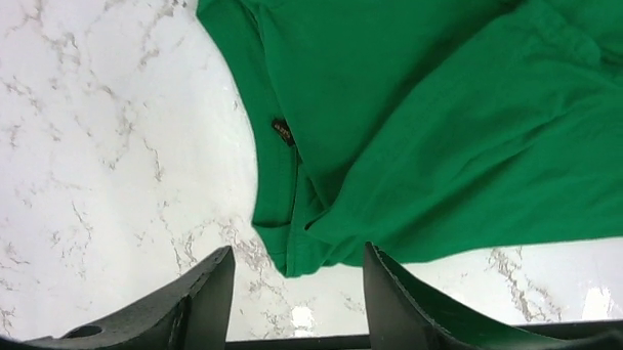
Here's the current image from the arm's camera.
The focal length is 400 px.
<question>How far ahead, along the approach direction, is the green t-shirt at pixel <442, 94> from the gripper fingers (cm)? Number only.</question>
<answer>10.3</answer>
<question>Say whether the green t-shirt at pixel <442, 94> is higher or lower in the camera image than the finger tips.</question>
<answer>higher</answer>
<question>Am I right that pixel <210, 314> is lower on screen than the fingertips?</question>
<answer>yes</answer>
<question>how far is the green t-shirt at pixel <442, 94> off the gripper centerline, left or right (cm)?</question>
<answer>7.8 right</answer>
